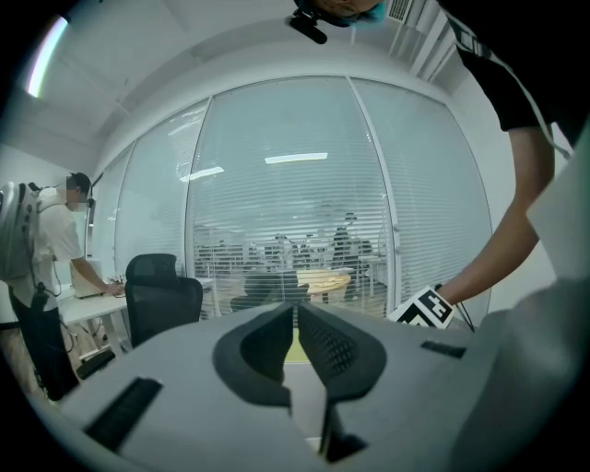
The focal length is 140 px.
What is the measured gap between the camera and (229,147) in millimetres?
688

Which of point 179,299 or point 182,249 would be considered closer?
point 179,299

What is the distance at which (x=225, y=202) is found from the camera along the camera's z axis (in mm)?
659

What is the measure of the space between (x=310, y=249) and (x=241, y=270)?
0.343 m

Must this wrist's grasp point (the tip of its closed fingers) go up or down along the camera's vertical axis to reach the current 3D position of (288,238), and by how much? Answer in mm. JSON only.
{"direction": "up", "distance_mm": 38}

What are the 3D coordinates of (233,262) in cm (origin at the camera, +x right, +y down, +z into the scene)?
(-30.2, 13.4, 63.5)

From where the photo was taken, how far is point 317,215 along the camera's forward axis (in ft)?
2.022

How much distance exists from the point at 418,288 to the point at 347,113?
1.047 metres

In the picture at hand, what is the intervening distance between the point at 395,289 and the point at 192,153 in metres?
1.389

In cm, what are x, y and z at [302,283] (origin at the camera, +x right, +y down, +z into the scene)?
(3.1, 21.8, 60.1)

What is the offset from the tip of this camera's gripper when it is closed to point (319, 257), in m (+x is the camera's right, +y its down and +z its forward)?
(0.096, 0.048, 0.493)

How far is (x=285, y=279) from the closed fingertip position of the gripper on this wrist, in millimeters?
525

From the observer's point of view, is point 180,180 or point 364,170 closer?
point 364,170

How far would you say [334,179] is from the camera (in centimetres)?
62.1

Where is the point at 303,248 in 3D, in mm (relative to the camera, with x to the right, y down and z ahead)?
(35, 61, 612)

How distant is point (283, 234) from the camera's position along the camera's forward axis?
624 millimetres

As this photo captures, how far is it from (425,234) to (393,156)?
1.465 feet

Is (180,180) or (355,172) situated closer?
(355,172)

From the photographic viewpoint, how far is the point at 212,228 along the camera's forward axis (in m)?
0.656

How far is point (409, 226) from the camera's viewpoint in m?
0.566

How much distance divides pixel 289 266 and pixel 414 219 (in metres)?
0.658

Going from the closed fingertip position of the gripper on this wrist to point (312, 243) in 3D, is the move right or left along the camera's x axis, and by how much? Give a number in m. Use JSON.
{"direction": "right", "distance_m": 0.067}

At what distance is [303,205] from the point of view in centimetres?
62.5

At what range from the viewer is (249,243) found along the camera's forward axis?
2.085 feet

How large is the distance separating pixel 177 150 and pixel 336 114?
1092 mm
